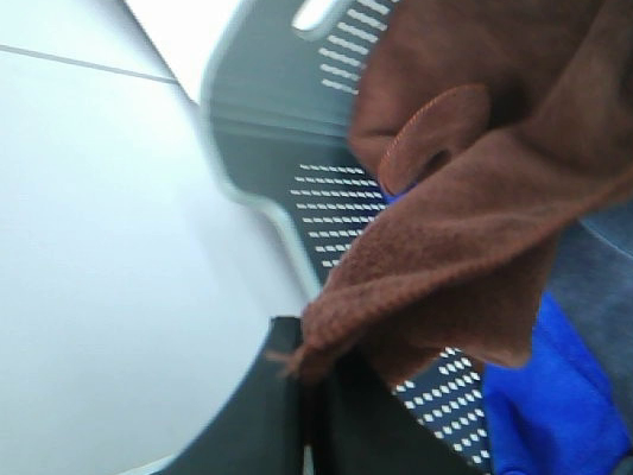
| the spot at (20, 106) to the spot at (222, 54) depth separation | 17 cm |
| estimated depth of the grey perforated basket located at (270, 99) | 39 cm |
| lens-to-blue cloth located at (554, 410) distance | 36 cm |
| distant one of the grey cloth located at (625, 279), the spot at (322, 76) | the spot at (322, 76) |
